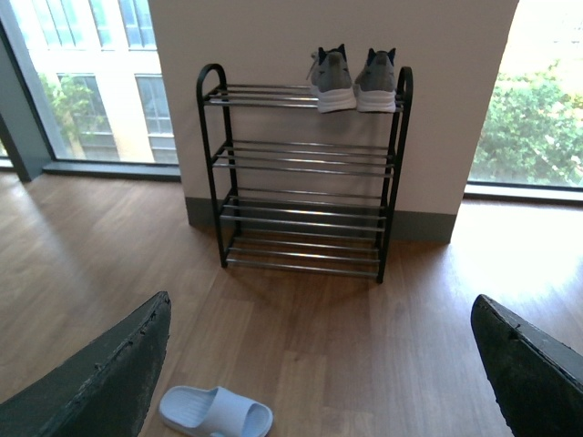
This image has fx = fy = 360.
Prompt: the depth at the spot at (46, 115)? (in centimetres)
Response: 160.4 centimetres

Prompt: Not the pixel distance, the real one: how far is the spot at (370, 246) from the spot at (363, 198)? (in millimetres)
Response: 154 millimetres

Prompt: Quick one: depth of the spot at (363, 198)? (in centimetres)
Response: 117.1 centimetres

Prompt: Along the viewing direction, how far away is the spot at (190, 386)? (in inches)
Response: 29.6 inches

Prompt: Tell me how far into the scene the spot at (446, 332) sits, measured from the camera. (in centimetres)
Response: 85.3 centimetres

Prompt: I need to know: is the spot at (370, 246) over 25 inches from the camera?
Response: yes

